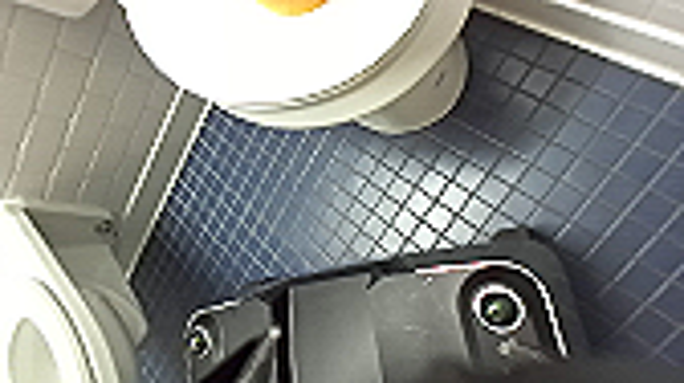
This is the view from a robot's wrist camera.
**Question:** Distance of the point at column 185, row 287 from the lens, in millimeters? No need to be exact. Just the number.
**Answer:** 1164

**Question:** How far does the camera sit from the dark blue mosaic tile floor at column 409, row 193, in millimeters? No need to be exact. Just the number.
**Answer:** 782

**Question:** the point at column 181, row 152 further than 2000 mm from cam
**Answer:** nope

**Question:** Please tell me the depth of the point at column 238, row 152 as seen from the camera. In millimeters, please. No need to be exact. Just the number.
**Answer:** 1071

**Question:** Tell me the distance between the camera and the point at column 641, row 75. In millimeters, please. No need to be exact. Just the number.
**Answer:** 575

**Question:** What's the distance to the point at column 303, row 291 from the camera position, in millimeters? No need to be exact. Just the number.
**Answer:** 645

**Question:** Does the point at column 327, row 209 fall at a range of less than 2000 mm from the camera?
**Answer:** yep

